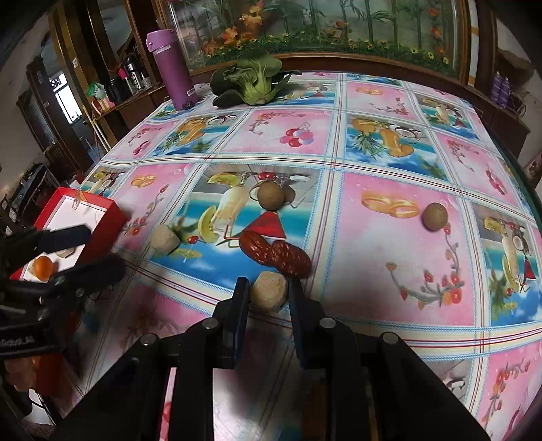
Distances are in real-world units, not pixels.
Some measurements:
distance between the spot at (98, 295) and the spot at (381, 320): 23.0 centimeters.
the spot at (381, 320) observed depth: 10.1 centimeters.
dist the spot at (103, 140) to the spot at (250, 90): 198.9 centimeters.
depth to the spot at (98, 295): 14.0 centimeters.
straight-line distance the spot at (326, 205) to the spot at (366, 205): 3.2 centimeters.
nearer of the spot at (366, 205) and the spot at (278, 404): The spot at (278, 404).
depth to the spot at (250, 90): 27.5 centimeters.
